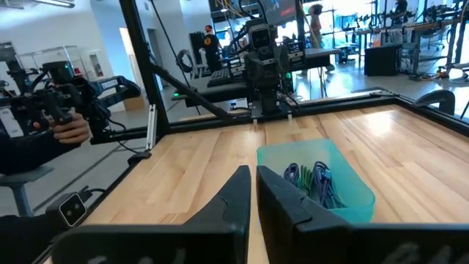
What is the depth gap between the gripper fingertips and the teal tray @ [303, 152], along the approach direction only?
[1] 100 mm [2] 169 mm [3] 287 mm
[3]
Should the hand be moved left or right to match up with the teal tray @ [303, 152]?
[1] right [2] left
[1]
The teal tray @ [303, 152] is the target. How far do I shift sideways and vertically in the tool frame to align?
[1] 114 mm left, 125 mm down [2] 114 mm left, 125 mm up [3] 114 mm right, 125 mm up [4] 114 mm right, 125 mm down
[4]
